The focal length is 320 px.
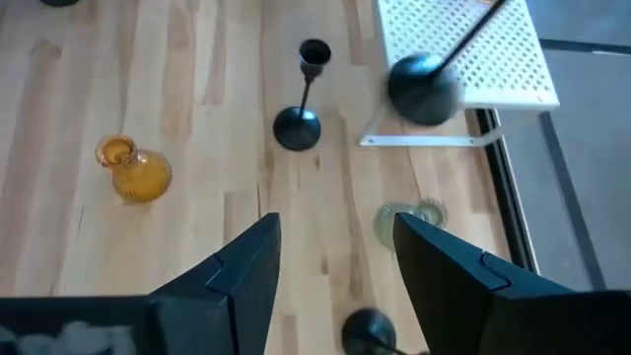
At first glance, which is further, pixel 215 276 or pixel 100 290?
pixel 100 290

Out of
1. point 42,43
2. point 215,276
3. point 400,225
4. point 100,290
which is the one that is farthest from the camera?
point 42,43

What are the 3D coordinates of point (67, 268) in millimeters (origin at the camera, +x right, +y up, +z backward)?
(-281, -107, -363)

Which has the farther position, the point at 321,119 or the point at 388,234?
the point at 321,119

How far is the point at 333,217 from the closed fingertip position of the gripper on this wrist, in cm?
32.9

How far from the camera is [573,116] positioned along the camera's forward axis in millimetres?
1703

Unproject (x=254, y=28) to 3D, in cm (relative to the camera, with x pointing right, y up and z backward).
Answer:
(-9.3, 23.4, -50.8)

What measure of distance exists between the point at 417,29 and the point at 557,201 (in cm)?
157.3

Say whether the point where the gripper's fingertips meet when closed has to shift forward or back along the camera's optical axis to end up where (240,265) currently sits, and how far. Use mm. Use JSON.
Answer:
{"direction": "back", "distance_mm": 40}

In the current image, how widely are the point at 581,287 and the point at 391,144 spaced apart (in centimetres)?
150.5

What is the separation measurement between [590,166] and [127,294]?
2061mm

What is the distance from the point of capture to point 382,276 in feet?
1.387

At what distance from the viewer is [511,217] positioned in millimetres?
467

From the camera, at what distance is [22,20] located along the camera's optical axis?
1.460 feet

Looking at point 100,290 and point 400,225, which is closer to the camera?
point 400,225

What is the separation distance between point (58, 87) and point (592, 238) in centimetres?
200.4

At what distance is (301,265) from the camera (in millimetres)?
410

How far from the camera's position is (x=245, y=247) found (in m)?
0.078

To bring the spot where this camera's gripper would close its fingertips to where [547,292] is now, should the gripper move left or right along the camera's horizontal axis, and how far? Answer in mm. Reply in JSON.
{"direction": "right", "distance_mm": 33}

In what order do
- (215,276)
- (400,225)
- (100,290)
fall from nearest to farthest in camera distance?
(215,276) < (400,225) < (100,290)

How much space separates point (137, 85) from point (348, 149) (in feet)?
1.018

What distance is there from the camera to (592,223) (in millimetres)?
1514

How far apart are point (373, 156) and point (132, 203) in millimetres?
328

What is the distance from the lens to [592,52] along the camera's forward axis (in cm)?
188.5

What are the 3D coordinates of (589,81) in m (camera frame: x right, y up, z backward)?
(1.571, 0.536, -1.808)

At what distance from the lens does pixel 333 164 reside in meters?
0.460

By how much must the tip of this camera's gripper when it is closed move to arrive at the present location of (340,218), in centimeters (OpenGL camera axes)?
(2.6, -3.9, -32.8)
